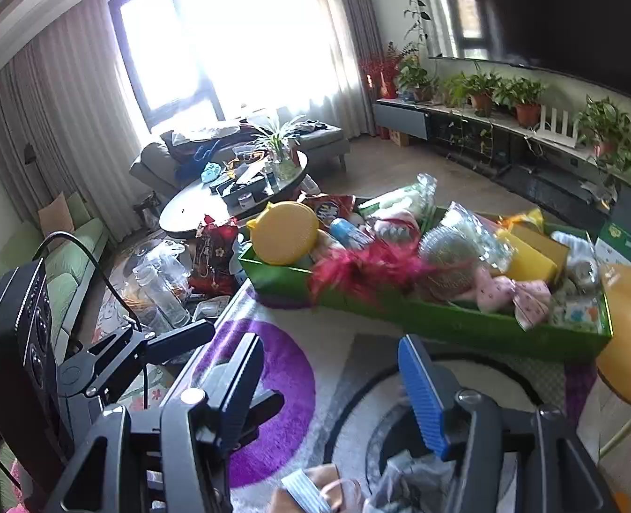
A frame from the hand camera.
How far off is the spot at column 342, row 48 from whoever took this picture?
2064 mm.
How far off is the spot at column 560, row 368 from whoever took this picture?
231 mm.
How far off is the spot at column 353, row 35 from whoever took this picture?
1966 mm.
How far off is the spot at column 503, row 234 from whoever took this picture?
308 mm.
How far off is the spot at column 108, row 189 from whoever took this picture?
1981 mm.
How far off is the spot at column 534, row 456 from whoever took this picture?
46 mm.
